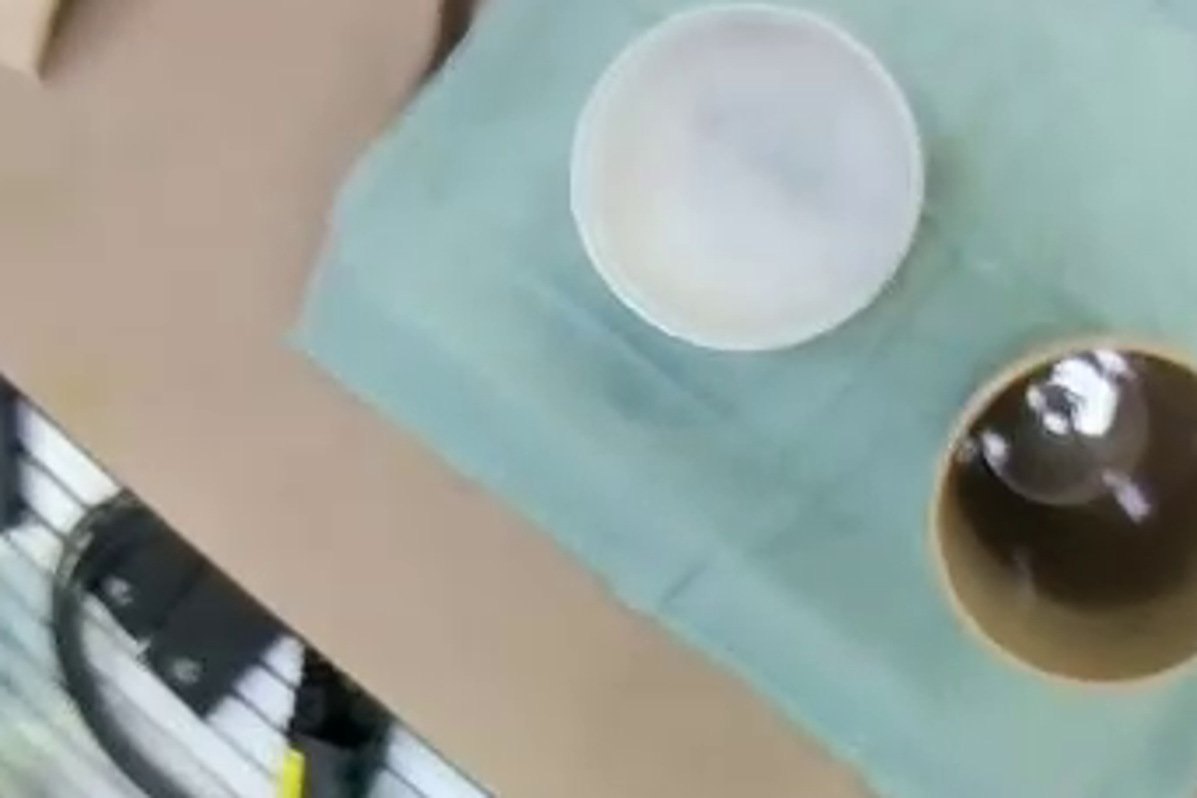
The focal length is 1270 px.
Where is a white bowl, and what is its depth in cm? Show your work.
Location: (747, 180)
Endpoints: (572, 178), (922, 178)
Size in the image = 922 − 572 = 350 px
Physical size ≈ 11.4 cm
Distance from the camera = focal length × physical size / size in the image = 1270 × 11.4 / 350 = 41.4 cm
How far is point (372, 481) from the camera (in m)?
0.509
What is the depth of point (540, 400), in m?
0.470
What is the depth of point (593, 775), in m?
0.525
